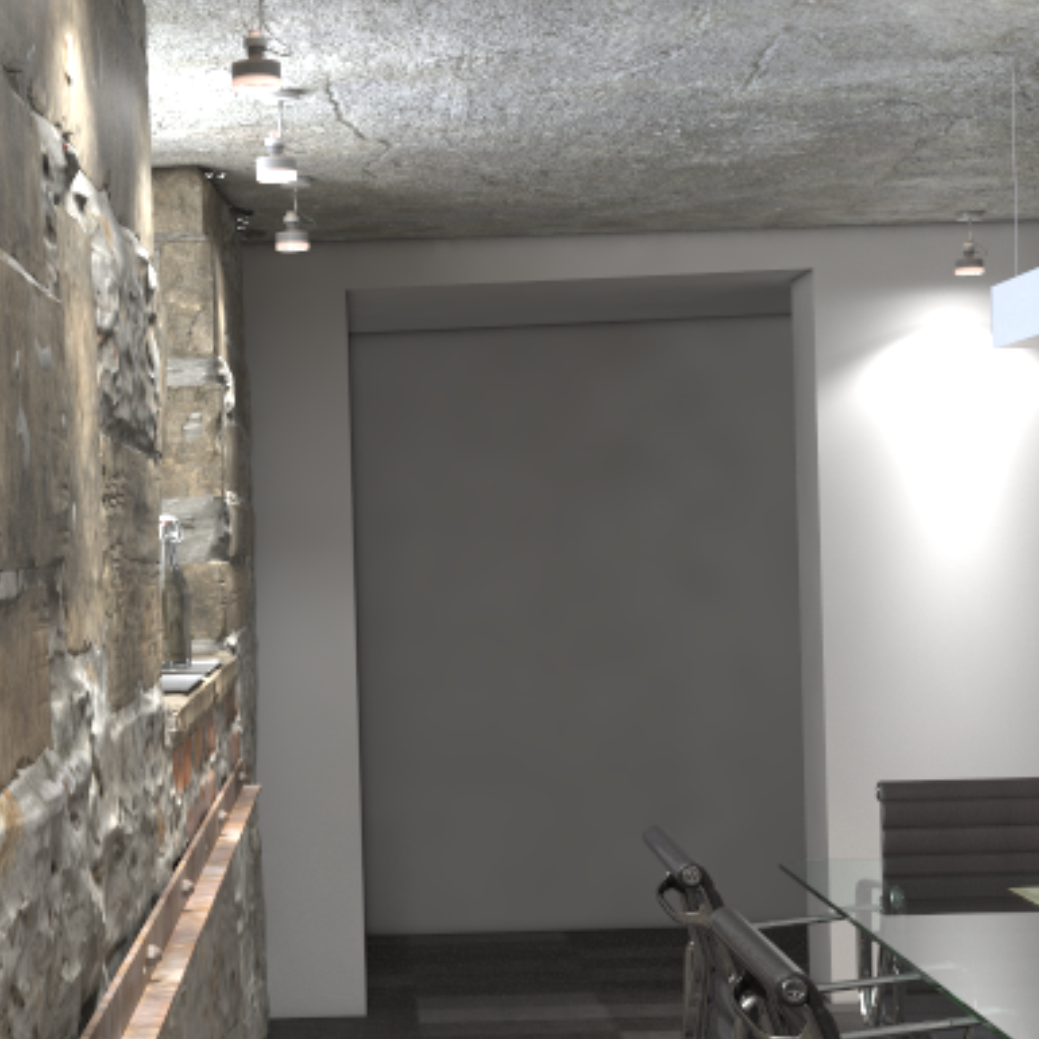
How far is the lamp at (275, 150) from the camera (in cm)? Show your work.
Opposite edges: (281, 88), (276, 184)
Actual size ≈ 17.9 cm
Apparent size = √((281 − 276)² + (184 − 88)²) = 96 px
Focal length ≈ 2390 px
Distance = focal length × actual size ÷ apparent size = 2390 × 17.9 ÷ 96 = 445.6 cm
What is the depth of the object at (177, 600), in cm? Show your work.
Opposite edges: (174, 516), (177, 667)
Actual size ≈ 29.4 cm
Apparent size = √((177 − 174)² + (667 − 516)²) = 151 px
Distance = focal length × actual size ÷ apparent size = 2390 × 29.4 ÷ 151 = 465.3 cm
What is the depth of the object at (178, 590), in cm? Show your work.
Opposite edges: (168, 517), (178, 665)
Actual size ≈ 29.4 cm
Apparent size = √((178 − 168)² + (665 − 517)²) = 148 px
Distance = focal length × actual size ÷ apparent size = 2390 × 29.4 ÷ 148 = 474.8 cm
